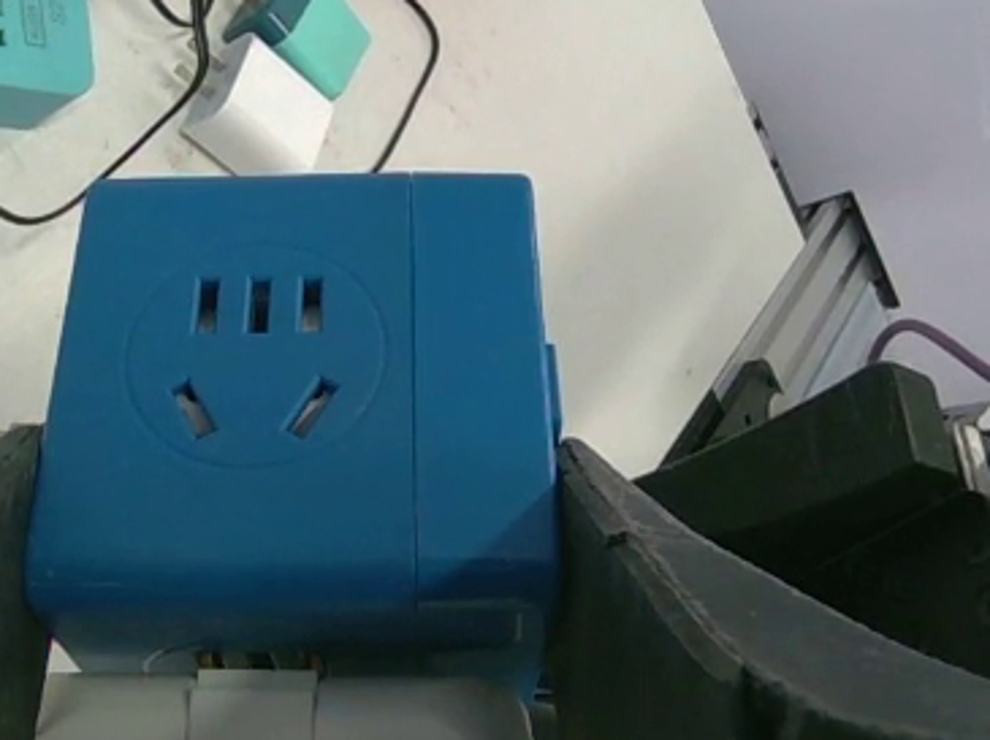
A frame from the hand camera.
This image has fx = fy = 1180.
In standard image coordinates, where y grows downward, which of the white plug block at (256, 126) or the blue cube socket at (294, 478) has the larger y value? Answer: the blue cube socket
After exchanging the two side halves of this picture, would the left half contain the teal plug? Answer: no
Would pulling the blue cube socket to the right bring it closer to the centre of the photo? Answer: yes
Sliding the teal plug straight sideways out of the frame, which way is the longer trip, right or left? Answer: right
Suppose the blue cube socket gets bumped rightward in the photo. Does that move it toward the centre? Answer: yes
